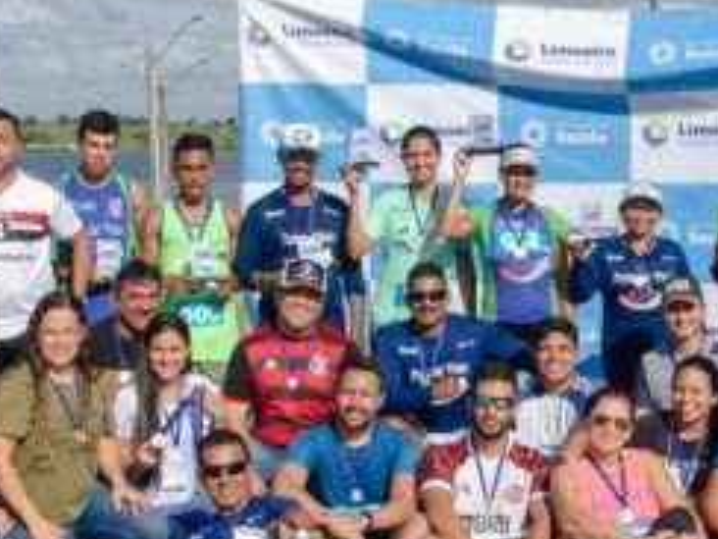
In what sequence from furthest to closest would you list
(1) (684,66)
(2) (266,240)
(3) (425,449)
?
(1) (684,66), (2) (266,240), (3) (425,449)

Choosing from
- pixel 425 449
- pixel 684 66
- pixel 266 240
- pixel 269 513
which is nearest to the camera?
pixel 269 513

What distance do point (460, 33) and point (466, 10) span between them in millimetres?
179

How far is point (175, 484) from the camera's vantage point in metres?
6.81

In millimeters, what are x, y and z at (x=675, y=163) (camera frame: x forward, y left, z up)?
(9674, -1943, 656)

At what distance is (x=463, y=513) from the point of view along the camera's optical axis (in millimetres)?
6306

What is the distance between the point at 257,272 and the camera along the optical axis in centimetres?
802

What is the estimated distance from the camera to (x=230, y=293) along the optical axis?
26.2 ft

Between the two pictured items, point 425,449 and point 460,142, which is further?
point 460,142

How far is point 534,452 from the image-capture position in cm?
640

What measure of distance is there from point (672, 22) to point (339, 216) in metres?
2.76

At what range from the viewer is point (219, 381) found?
7.88 meters

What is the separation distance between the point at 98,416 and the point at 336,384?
3.32 ft

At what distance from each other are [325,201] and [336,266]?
338 millimetres

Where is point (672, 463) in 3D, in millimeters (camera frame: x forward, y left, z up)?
(6546, -1318, -815)

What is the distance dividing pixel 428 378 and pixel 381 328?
49 cm

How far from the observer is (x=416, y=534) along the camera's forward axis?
6.28 metres

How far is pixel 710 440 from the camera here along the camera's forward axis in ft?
21.8

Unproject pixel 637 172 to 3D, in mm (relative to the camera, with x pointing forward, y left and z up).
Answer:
(9763, -1721, 606)

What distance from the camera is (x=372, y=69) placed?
9910 mm

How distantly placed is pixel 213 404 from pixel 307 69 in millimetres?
3523

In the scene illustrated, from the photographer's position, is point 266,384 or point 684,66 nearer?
point 266,384

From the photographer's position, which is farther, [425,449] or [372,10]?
[372,10]
